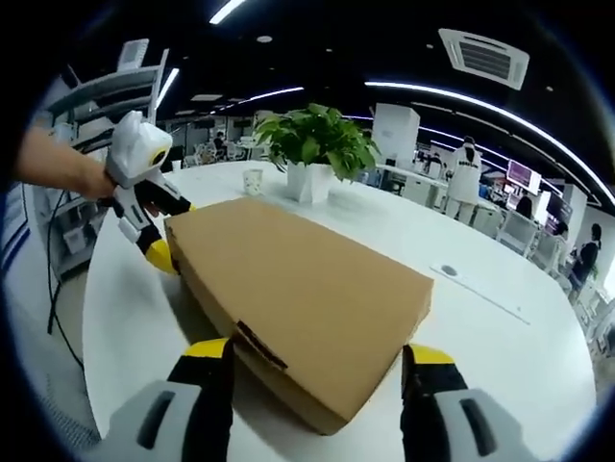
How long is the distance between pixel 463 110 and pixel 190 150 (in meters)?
7.772

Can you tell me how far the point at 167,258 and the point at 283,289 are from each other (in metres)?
0.151

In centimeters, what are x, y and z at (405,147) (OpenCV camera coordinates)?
(227.3, -261.6, 439.4)

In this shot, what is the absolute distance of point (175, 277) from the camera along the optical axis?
0.250 m

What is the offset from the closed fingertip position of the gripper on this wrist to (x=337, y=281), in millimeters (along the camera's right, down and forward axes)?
(4, -33, 13)

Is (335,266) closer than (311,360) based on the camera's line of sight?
No

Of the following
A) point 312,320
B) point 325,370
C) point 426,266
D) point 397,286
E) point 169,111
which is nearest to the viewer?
point 325,370

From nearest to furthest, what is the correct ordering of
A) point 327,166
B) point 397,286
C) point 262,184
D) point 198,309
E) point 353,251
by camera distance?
point 397,286
point 353,251
point 198,309
point 327,166
point 262,184

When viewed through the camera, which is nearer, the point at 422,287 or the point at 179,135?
the point at 422,287

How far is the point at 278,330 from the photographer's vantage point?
3.95 inches

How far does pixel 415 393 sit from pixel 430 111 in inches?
242.15

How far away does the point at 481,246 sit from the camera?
1.769 ft

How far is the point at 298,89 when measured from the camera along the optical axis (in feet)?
13.260

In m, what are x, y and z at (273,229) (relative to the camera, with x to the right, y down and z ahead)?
(-0.043, -0.020, 0.198)

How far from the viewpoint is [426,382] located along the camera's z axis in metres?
0.063

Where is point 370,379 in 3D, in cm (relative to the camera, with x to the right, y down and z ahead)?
(2.5, 6.1, 7.9)

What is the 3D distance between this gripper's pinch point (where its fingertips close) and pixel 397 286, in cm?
5.8

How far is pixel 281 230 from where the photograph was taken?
0.650 feet

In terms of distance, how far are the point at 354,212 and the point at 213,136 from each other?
22.225 ft

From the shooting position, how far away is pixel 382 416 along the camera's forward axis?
0.129 meters

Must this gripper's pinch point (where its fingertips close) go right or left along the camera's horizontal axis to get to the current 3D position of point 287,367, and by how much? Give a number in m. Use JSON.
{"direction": "left", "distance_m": 0.025}

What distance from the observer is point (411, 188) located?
2.720 metres

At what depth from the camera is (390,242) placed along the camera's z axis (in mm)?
450

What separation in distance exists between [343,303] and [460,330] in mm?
235

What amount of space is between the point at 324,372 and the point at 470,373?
0.222 m

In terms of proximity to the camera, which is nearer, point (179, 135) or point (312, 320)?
point (312, 320)

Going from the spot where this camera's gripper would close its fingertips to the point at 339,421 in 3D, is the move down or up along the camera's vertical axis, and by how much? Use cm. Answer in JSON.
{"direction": "down", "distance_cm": 2.1}
